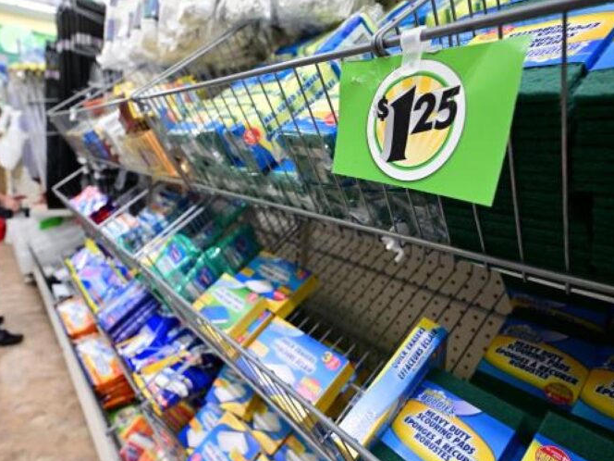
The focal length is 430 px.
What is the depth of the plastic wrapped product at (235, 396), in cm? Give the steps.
Edges: (212, 382), (257, 404)
Actual size ~ 13.6 cm
Size in the image = sqrt((257 - 212)**2 + (404 - 382)**2) = 50 px
Depth = focal length * actual size / size in the image = 430 * 13.6 / 50 = 117.0 cm
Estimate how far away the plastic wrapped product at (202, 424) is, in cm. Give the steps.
Edges: (219, 406), (182, 445)
Actual size ~ 14.5 cm
Size in the image = sqrt((219 - 182)**2 + (445 - 406)**2) = 54 px
Depth = focal length * actual size / size in the image = 430 * 14.5 / 54 = 115.5 cm
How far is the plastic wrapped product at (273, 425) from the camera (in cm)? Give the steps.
Edges: (253, 412), (285, 439)
Actual size ~ 10.7 cm
Size in the image = sqrt((285 - 253)**2 + (439 - 412)**2) = 42 px
Depth = focal length * actual size / size in the image = 430 * 10.7 / 42 = 109.5 cm
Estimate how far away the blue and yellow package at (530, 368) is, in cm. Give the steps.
Edges: (492, 341), (585, 380)
Actual size ~ 16.8 cm
Size in the image = sqrt((585 - 492)**2 + (380 - 341)**2) = 101 px
Depth = focal length * actual size / size in the image = 430 * 16.8 / 101 = 71.5 cm
